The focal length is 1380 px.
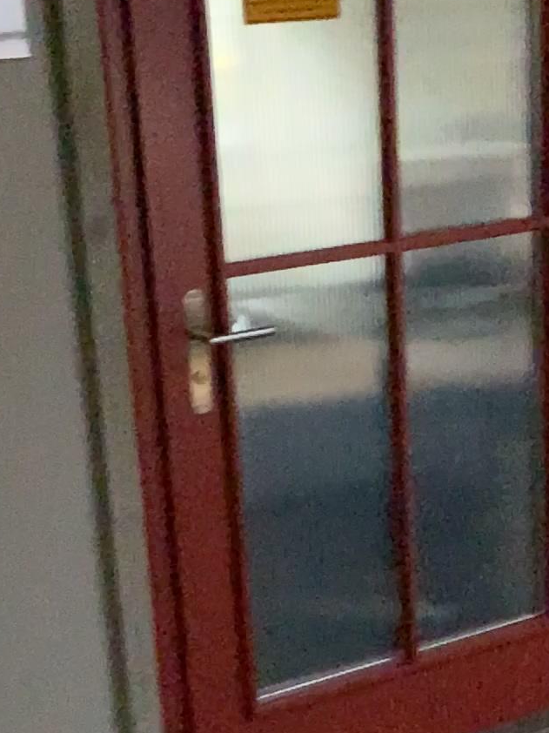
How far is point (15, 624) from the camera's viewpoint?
238 centimetres

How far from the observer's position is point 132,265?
2395mm

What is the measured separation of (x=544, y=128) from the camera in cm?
298

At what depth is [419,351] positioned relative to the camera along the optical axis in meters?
3.99

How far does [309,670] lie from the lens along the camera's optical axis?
2.86 m

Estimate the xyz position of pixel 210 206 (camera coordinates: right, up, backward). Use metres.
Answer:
(-0.12, 0.29, -2.56)

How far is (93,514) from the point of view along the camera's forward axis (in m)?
2.42

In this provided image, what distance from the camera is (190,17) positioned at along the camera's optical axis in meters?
2.44

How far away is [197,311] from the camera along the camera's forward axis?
8.42ft

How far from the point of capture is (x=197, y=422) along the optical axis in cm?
258
